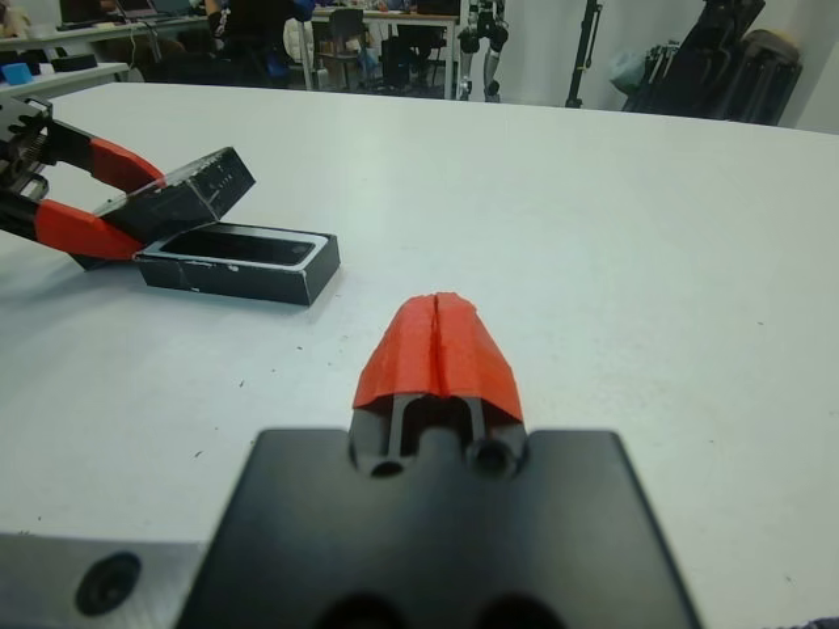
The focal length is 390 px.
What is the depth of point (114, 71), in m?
0.980
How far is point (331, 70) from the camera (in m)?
3.321
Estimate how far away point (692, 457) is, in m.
0.156
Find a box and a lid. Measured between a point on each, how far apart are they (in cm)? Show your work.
Box: pixel (237, 278), depth ~ 21.8 cm
Lid: pixel (185, 193), depth ~ 22.1 cm
Difference in the image plane ~ 5.8 cm
Depth difference = 22.1 - 21.8 = 0.3 cm
Distance = sqrt(difference in the image plane**2 + depth difference**2) = sqrt(5.8**2 + 0.3**2) = 5.8 cm
